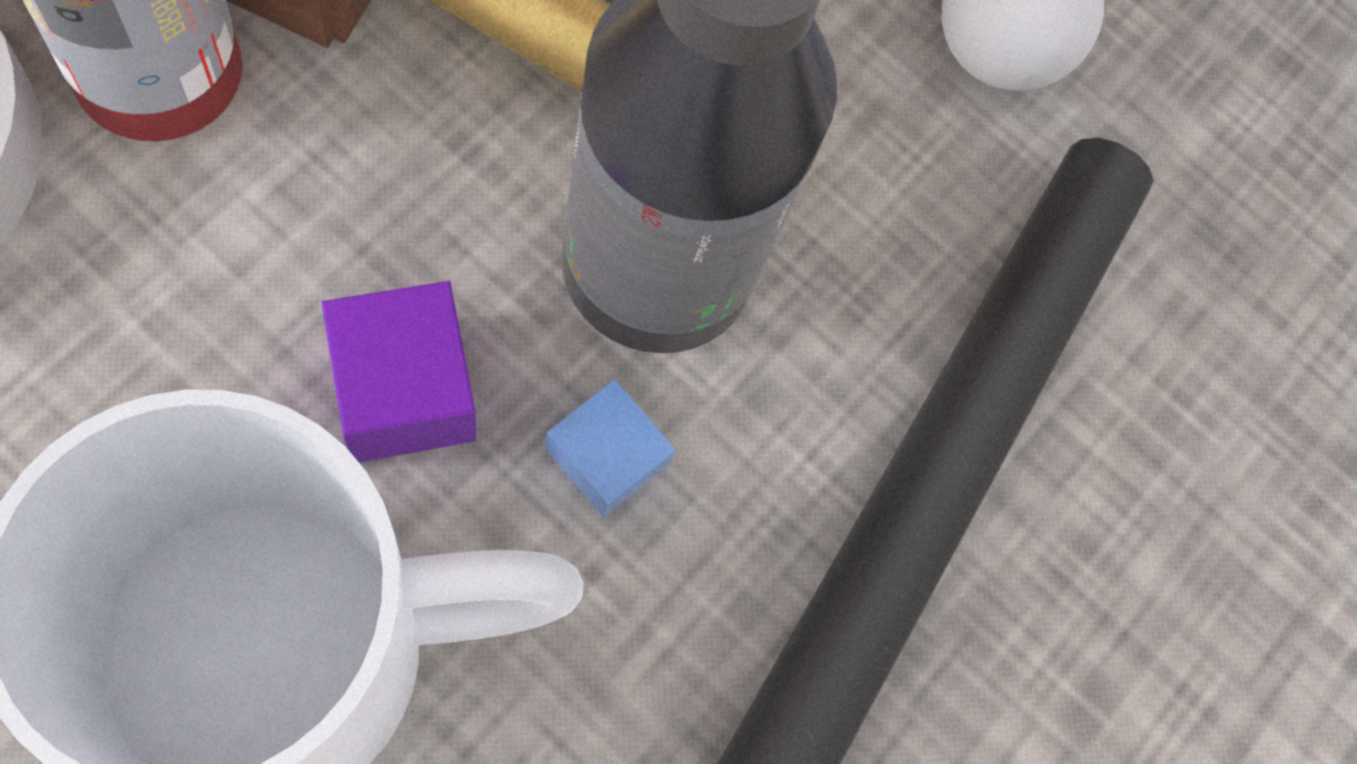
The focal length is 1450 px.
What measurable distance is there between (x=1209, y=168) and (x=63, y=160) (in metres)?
0.317

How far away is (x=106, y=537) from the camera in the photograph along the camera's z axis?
0.312 metres

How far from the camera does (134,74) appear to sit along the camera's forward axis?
0.348m

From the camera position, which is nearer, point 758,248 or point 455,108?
point 758,248

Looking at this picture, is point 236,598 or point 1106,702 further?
point 1106,702

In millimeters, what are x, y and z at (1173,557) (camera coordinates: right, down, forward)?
(130, 46, 380)

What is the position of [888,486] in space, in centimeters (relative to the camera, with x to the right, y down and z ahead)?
(5.2, 2.6, 35.6)

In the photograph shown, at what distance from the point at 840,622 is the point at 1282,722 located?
4.91 inches

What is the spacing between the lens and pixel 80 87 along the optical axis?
360 mm

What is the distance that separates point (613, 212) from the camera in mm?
314

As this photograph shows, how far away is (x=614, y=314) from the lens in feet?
1.190

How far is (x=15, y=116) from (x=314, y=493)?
12.4 centimetres

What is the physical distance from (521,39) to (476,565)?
0.165 m

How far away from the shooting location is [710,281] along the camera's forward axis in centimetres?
33.5

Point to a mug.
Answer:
[227,591]

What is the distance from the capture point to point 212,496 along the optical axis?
335 mm

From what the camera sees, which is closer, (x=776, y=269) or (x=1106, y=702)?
(x=1106, y=702)

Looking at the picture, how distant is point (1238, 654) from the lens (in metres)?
0.374
